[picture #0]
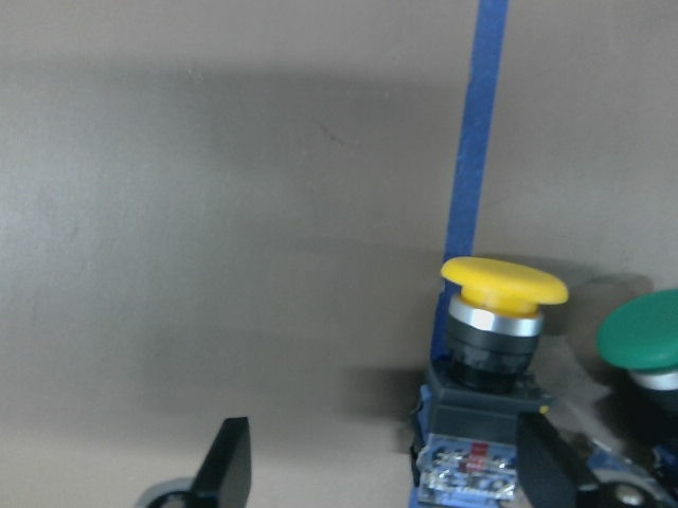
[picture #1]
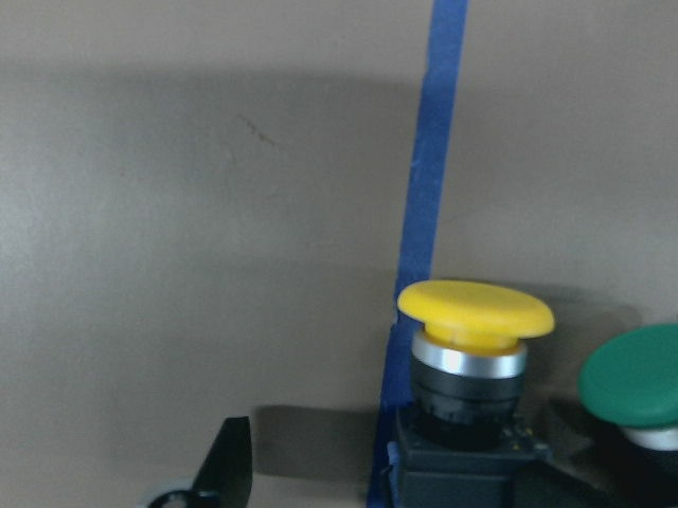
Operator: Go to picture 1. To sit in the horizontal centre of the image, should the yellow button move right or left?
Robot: left
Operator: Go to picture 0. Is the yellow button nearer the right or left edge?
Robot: right
